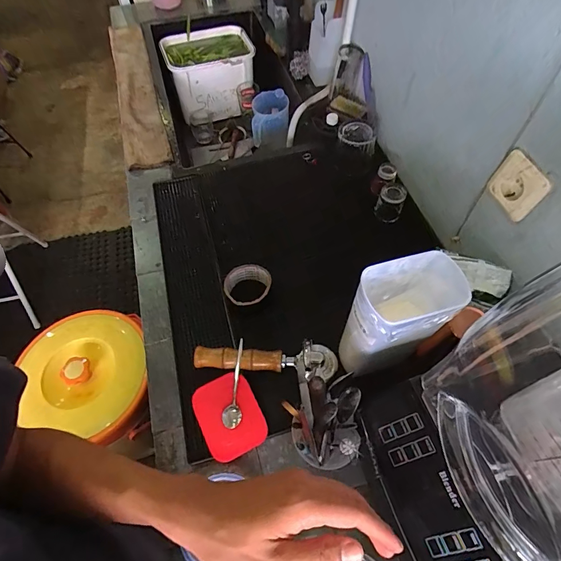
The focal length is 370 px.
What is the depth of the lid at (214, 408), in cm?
55.2
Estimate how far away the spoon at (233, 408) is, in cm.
56.7
